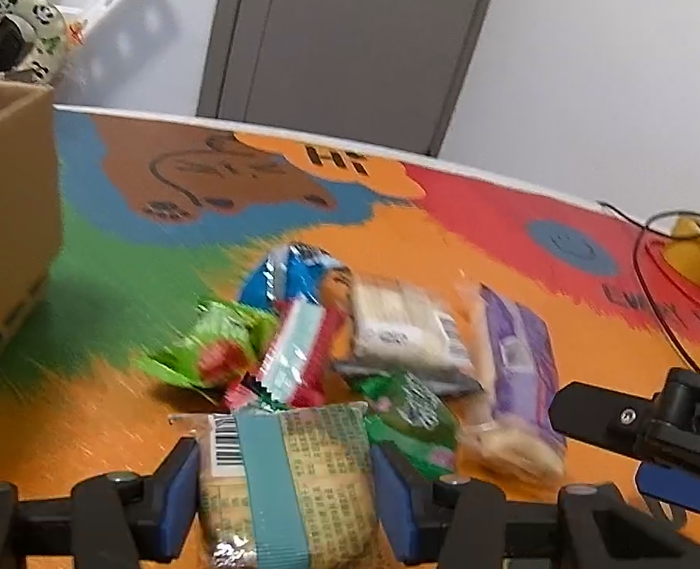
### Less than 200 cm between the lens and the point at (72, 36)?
Yes.

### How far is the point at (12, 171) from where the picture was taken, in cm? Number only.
17

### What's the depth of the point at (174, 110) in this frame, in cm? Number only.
181

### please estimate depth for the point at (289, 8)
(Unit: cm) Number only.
169

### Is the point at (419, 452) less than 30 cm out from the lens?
Yes.

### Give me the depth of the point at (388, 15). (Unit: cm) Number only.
177

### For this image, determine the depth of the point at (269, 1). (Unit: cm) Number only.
167

